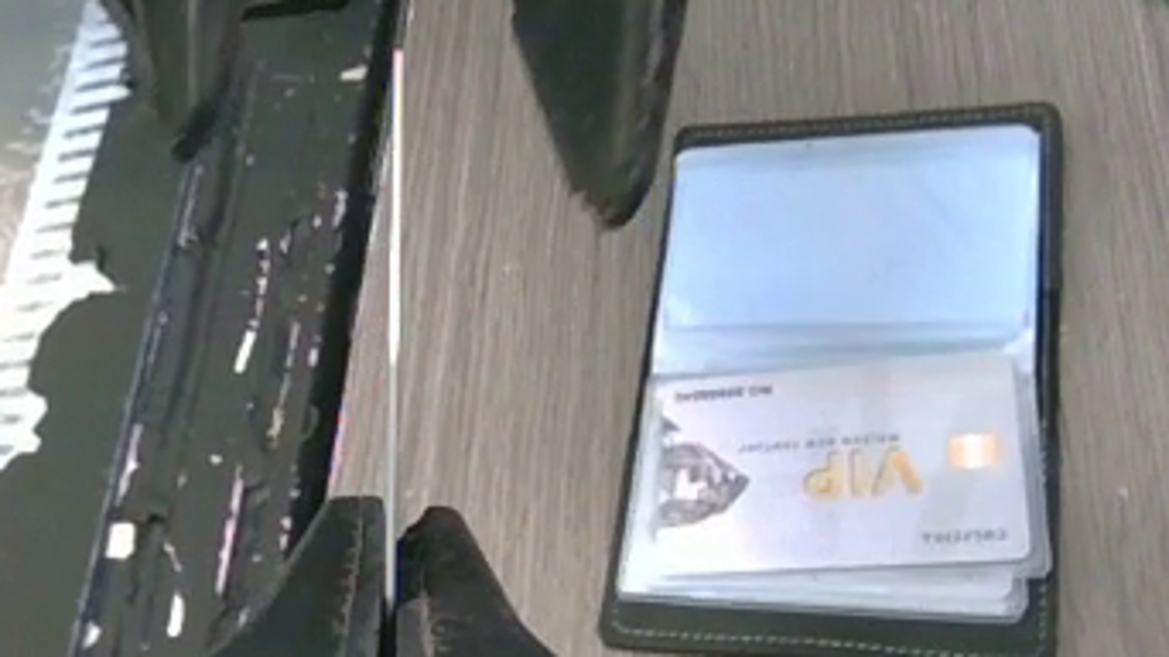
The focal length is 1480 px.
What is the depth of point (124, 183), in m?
0.513
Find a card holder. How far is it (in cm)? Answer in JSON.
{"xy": [859, 248], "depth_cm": 38.6}
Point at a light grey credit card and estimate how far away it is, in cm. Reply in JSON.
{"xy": [828, 463], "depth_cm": 35.8}
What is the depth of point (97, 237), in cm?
50.3
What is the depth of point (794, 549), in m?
0.350
